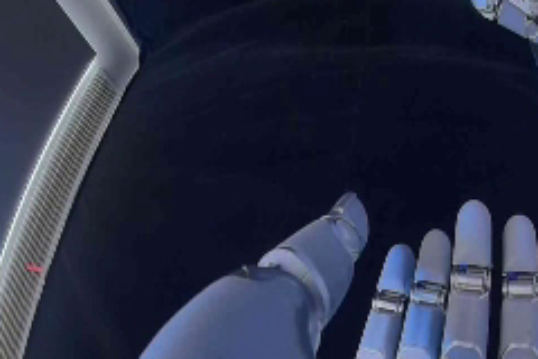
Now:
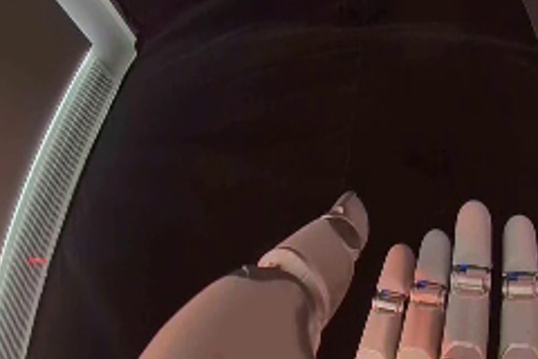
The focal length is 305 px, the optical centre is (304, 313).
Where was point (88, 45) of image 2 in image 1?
[92, 55]
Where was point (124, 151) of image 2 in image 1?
[125, 162]
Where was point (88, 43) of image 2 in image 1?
[92, 53]
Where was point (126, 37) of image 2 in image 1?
[130, 48]
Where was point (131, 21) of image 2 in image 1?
[135, 32]
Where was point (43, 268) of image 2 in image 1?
[41, 275]
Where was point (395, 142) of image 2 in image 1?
[394, 165]
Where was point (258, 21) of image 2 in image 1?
[261, 38]
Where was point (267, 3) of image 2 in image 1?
[271, 20]
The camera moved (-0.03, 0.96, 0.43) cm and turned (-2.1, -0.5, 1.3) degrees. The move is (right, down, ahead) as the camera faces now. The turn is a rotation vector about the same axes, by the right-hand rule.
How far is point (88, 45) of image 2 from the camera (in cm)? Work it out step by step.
In image 1: (92, 55)
Lens distortion: too large to triangulate
Depth by eye: about 110.1 cm
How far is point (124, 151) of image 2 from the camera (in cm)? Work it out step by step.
In image 1: (125, 162)
Lens distortion: too large to triangulate
Depth by eye: about 99.7 cm
